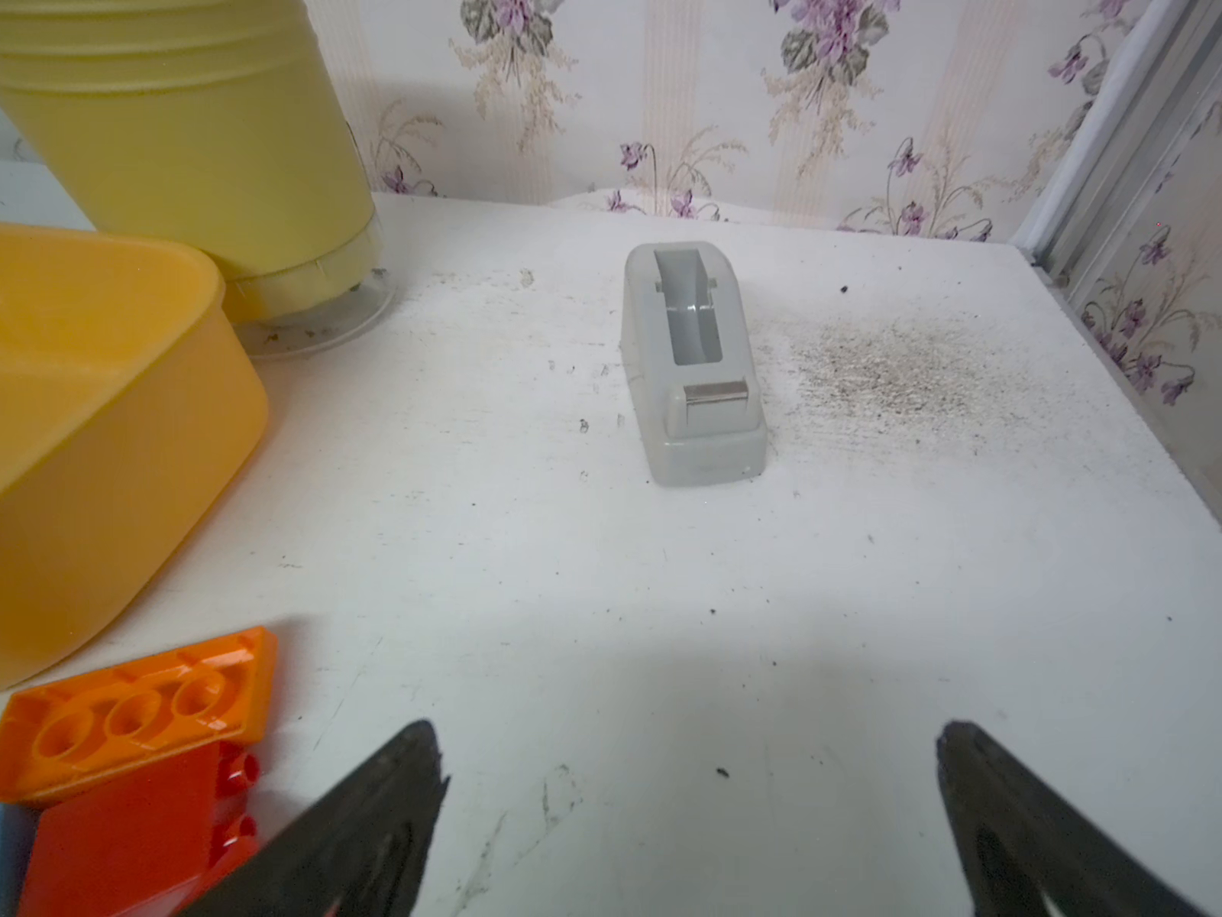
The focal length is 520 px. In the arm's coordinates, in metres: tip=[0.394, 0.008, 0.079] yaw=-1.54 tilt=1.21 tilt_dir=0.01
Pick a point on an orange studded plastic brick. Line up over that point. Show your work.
Orange studded plastic brick: pixel (108, 720)
Spot straight below the gripper: (665, 825)
Gap right in the picture ~ -0.160 m
Gap up in the picture ~ 0.021 m
Picture right, in the arm's axes = (cos(yaw), sin(yaw)) = (cos(-1.54), sin(-1.54)) = (0.031, -1.000)
Picture up, in the arm's axes = (-sin(yaw), cos(yaw)) = (1.000, 0.031)
Move = gap right * picture right + gap up * picture up = -0.160 * (0.031, -1.000) + 0.021 * (1.000, 0.031) = (0.016, 0.161) m
Target = tip + move = (0.394, 0.008) + (0.016, 0.161) = (0.410, 0.169) m
Length of the move = sqrt(0.016**2 + 0.161**2) = 0.162 m
Lined up before moving (within 0.02 m)? 0.162 >= 0.02, so no
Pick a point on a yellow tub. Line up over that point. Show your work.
Yellow tub: pixel (103, 390)
Spot straight below the gripper: (665, 825)
Gap right in the picture ~ -0.173 m
Gap up in the picture ~ 0.091 m
Picture right, in the arm's axes = (cos(yaw), sin(yaw)) = (cos(-1.54), sin(-1.54)) = (0.031, -1.000)
Picture up, in the arm's axes = (-sin(yaw), cos(yaw)) = (1.000, 0.031)
Move = gap right * picture right + gap up * picture up = -0.173 * (0.031, -1.000) + 0.091 * (1.000, 0.031) = (0.086, 0.176) m
Target = tip + move = (0.394, 0.008) + (0.086, 0.176) = (0.480, 0.184) m
Length of the move = sqrt(0.086**2 + 0.176**2) = 0.196 m
Lined up before moving (within 0.02 m)? 0.196 >= 0.02, so no
